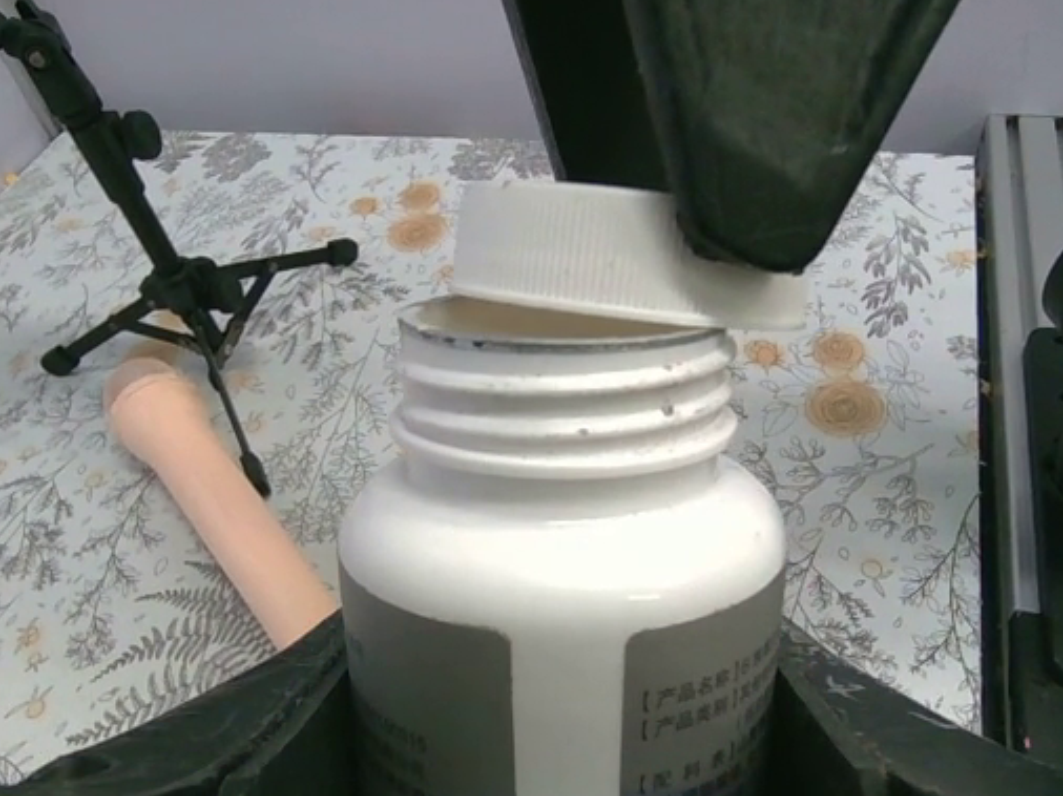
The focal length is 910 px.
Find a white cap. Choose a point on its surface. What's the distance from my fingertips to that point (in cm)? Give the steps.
Where the fingertips would meet: pixel (562, 607), depth: about 14.9 cm
White cap: pixel (568, 246), depth: about 8.1 cm
Ahead = object depth - fingertip depth = 8.1 - 14.9 = -6.8 cm
Right of the fingertips: about 0.2 cm
Down from the fingertips: about -4.1 cm
Total distance = sqrt(ahead^2 + right^2 + down^2) = sqrt((-6.8)^2 + 0.2^2 + (-4.1)^2) = 7.9 cm
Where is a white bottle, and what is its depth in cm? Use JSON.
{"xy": [561, 540], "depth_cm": 8.2}
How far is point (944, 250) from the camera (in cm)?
52.1
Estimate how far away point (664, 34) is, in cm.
7.3
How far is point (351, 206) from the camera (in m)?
0.62
